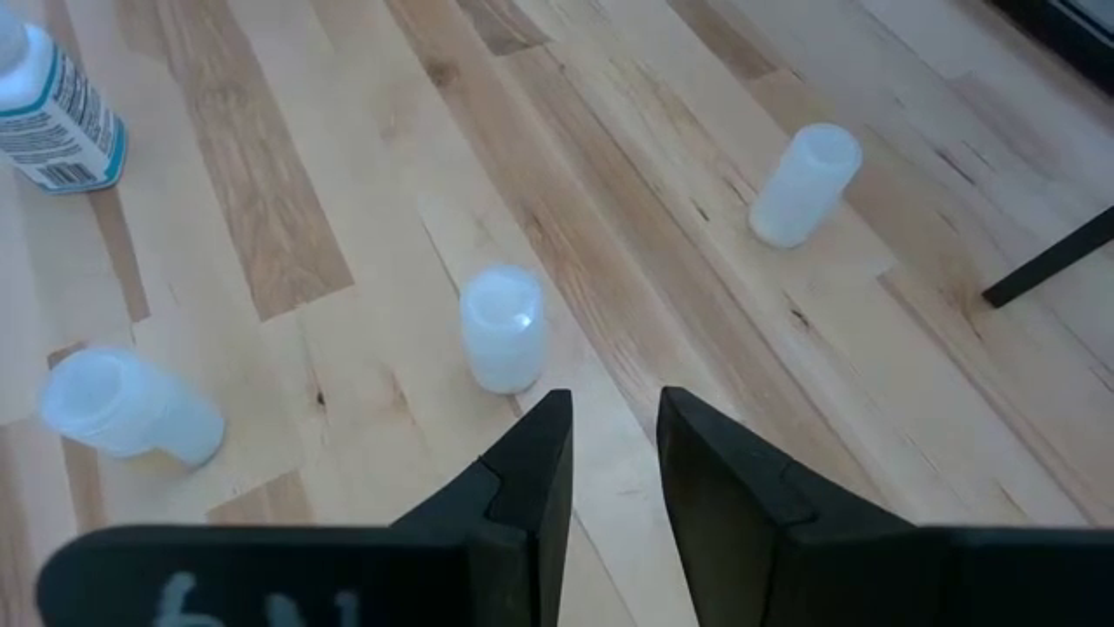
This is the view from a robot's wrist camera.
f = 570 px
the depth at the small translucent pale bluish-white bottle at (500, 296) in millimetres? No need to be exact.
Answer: Approximately 214 millimetres
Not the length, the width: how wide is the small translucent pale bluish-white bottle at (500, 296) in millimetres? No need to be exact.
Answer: Approximately 31 millimetres
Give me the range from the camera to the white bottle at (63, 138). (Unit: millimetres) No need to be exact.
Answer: Approximately 264 millimetres
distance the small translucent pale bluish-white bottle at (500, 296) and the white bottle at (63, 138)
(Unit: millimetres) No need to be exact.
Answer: Approximately 231 millimetres
